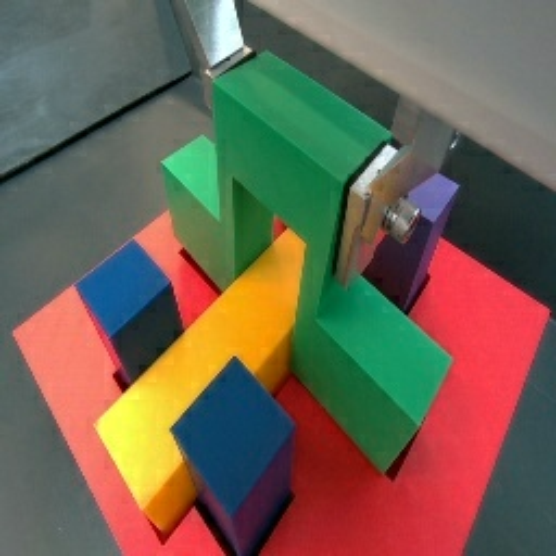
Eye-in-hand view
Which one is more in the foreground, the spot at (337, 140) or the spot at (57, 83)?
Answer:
The spot at (337, 140)
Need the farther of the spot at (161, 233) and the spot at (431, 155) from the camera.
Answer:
The spot at (161, 233)
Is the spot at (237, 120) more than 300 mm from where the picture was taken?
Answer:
Nope
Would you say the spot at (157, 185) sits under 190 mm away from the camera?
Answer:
Nope
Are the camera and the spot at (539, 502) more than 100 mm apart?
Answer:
Yep
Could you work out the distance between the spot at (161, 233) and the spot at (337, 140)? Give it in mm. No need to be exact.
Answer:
165 mm
